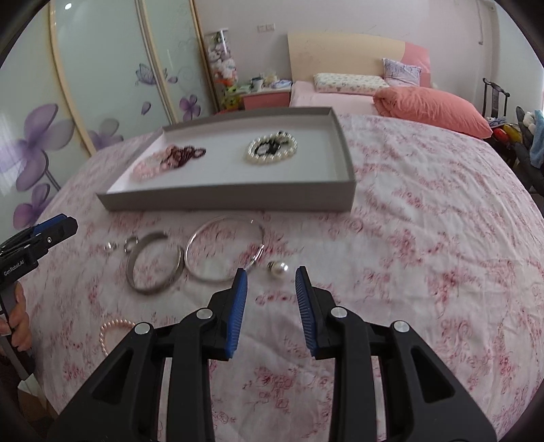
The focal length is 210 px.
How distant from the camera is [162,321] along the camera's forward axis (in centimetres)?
13.3

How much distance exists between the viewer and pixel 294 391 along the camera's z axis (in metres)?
0.09

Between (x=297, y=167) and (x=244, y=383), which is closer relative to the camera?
(x=244, y=383)

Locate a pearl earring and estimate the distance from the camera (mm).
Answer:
[279, 268], 149 mm

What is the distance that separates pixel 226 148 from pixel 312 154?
12.9 centimetres

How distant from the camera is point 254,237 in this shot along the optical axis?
179 millimetres

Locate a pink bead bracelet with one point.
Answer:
(146,168)

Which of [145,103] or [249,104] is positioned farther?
[249,104]

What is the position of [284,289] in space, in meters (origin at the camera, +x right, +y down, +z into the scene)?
(0.009, 0.049, 0.143)

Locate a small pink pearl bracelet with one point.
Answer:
(112, 328)

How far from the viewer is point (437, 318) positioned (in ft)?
0.34

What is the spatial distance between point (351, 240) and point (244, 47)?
230.5 centimetres

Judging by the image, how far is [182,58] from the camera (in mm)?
1333

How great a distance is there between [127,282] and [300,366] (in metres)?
0.17

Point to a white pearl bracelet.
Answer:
[272, 147]

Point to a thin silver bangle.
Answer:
(224, 251)

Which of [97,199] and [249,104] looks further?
[249,104]

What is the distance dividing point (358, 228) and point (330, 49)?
2131 millimetres

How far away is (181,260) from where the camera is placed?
0.17 metres

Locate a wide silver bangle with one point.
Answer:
(155, 263)

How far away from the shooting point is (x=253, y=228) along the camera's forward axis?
0.19 metres

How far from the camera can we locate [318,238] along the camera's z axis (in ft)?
0.55

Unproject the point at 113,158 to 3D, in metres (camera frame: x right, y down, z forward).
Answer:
(-0.402, -0.159, 0.405)
